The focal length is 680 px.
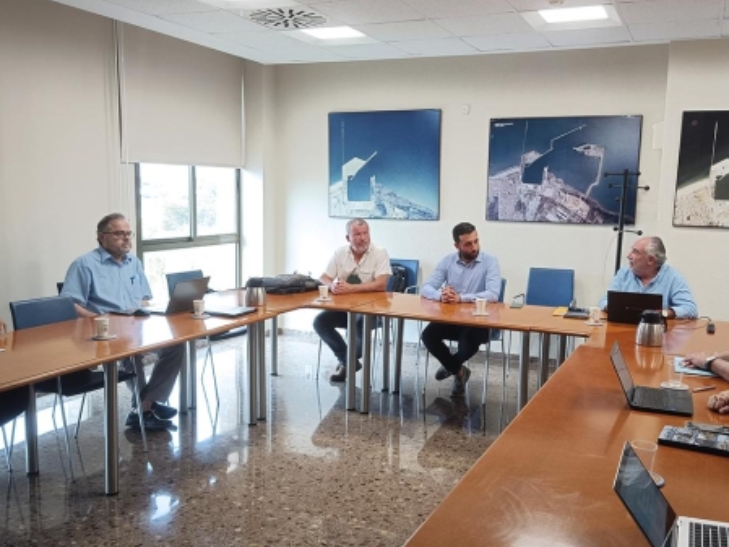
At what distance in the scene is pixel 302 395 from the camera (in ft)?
16.5

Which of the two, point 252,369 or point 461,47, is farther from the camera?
point 461,47

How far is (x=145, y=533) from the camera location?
9.80 feet

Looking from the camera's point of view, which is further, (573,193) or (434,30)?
(573,193)

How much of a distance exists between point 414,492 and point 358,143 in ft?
13.3

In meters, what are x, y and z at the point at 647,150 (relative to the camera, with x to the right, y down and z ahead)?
(2.34, -1.02, 5.47)

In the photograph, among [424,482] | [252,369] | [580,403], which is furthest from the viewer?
[252,369]

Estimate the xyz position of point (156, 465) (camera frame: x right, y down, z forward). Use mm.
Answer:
(-1126, 1044, 3751)

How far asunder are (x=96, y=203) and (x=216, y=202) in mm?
1592

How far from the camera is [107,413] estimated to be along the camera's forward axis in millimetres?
3355

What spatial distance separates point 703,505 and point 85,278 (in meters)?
3.74

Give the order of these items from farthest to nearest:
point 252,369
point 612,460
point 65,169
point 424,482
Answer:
1. point 65,169
2. point 252,369
3. point 424,482
4. point 612,460

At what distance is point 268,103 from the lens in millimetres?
6931

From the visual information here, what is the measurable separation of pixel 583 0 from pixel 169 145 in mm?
3643

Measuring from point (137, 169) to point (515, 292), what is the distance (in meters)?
3.45

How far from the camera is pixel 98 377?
12.7 ft

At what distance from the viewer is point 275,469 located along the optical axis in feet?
12.0

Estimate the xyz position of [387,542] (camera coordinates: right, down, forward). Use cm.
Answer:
(10, 115, 288)

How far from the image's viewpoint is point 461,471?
3644 mm

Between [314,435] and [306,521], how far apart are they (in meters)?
1.12

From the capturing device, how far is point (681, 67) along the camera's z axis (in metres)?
4.99

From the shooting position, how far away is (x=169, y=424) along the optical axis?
435 cm

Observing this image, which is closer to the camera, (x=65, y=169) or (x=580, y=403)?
(x=580, y=403)
